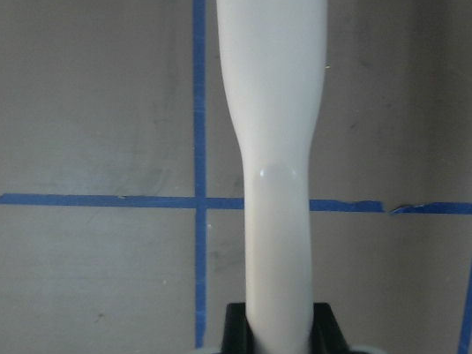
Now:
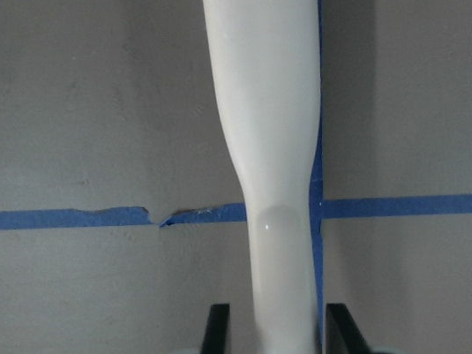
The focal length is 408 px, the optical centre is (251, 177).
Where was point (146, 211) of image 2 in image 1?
[382, 204]
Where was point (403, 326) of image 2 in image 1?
out of view
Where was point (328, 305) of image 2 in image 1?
on the gripper
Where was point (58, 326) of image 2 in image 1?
[312, 274]
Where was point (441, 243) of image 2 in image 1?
out of view
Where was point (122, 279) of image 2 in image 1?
[359, 246]
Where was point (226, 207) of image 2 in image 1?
[433, 204]
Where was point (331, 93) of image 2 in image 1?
out of view
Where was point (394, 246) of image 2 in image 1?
out of view
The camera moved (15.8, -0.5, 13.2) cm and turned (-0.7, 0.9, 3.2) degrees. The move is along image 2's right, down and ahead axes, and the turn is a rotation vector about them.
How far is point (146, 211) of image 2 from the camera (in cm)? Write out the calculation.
Same point in image 1: (382, 204)
Lens distortion: small
Corrected for the turn = (382, 204) rotated by (0.7, -0.9, -3.2) degrees = (376, 192)
Shift in x = 376 - 146 = 230 px
Pixels from centre = 376 - 251 = 125 px
Depth = (focal length · move right - pixels from centre · move ahead) / shift = (408 · 15.8 - 125 · 13.2) / 230 = (6446.4 - 1650) / 230 = 4796.4 / 230 = 20.9 cm
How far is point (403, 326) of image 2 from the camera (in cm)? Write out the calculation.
Same point in image 1: out of view, so can't triangulate
Estimated depth ≈ 22.0 cm
